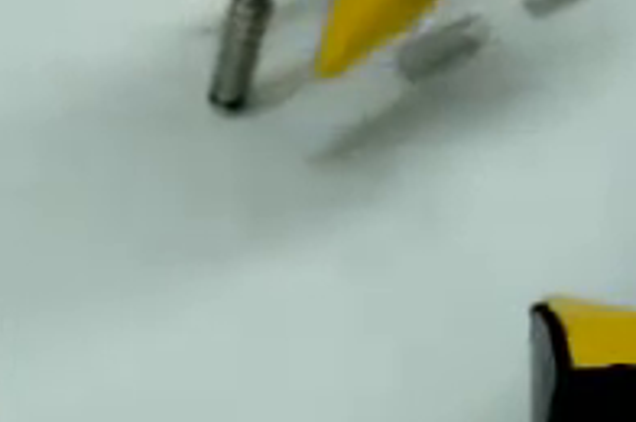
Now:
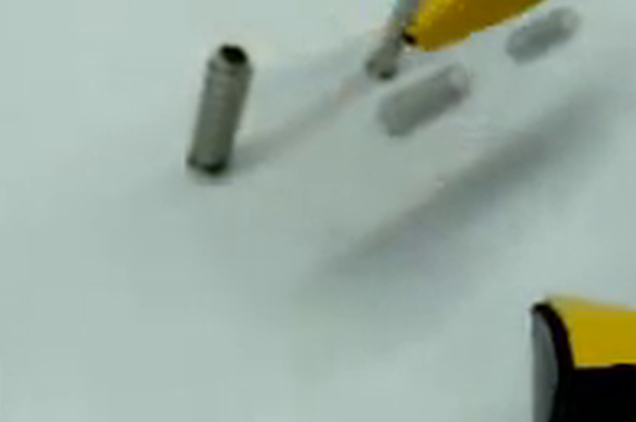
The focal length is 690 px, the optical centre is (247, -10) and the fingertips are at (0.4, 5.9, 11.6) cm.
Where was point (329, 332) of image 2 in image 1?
[346, 273]
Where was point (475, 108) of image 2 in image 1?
[492, 58]
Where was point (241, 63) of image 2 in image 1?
out of view
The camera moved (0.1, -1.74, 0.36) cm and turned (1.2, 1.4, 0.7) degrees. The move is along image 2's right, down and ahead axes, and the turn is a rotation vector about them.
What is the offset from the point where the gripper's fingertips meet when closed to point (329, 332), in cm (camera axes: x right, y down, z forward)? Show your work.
Match in image 1: (346, 273)
Lens distortion: too large to triangulate
Depth ≈ 20.9 cm
Right of the camera ≈ 2.7 cm
Down from the camera ≈ 11.4 cm
Offset = (right, down, depth) − fingertips = (2.7, 11.4, 20.9) − (0.4, 5.9, 11.6) = (2.3, 5.5, 9.3) cm
Is that point where the fingertips would close? no
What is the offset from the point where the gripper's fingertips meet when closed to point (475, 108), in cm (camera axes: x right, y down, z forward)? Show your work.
Match in image 1: (492, 58)
Lens distortion: small
Without the rotation = (492, 58) rotated by (-1.2, -1.4, -0.7) degrees = (475, 69)
Shift in y = 69 − 108 = -39 px
Pixels from centre = 69 − (-10) = 79 px
Depth = (focal length × move down − pixels from centre × move ahead) ÷ shift = (690 × (-1.74) − 79 × 0.36) ÷ (-39) = (-1200.6 − 28.44) ÷ (-39) = -1229.04 ÷ (-39) = 31.5 cm
Right of the camera ≈ 10.9 cm
Down from the camera ≈ 5.7 cm
Offset = (right, down, depth) − fingertips = (10.9, 5.7, 31.5) − (0.4, 5.9, 11.6) = (10.5, -0.2, 19.9) cm
Is that point where the fingertips would close? no
